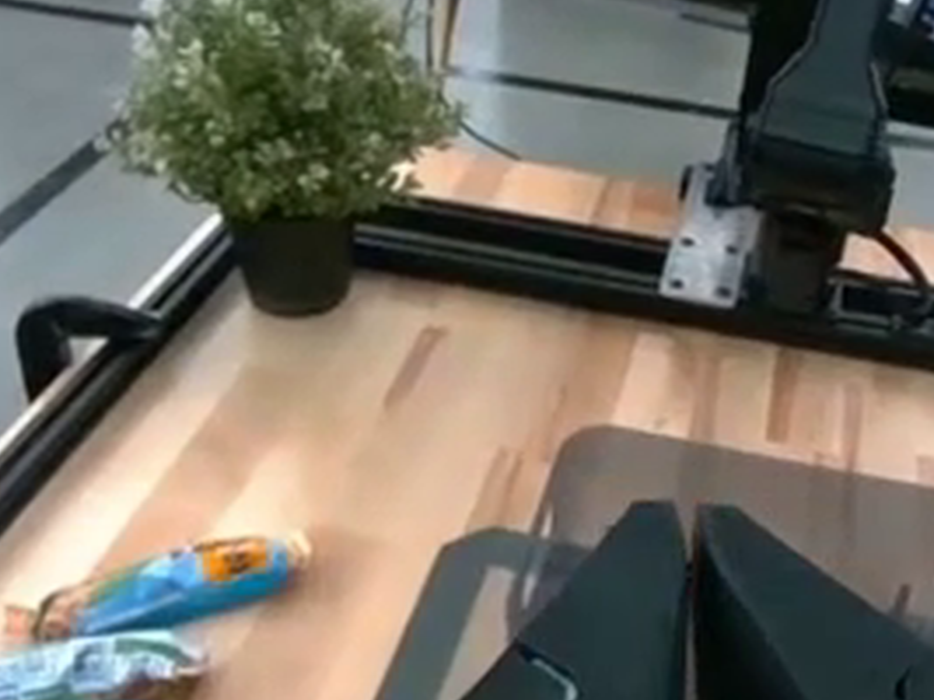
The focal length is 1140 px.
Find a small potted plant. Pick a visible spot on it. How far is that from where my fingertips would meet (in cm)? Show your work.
Where the fingertips would meet: pixel (688, 552), depth ≈ 11.0 cm
Small potted plant: pixel (288, 82), depth ≈ 58.3 cm
Ahead = object depth − fingertip depth = 58.3 − 11.0 = 47.3 cm
Right of the fingertips ≈ -16.2 cm
Down from the fingertips ≈ -15.9 cm
Total distance = √(ahead² + right² + down²) = √(47.3² + (-16.2)² + (-15.9)²) = 52.5 cm
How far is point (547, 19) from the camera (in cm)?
333.9
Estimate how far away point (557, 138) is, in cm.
273.5
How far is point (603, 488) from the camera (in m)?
0.607
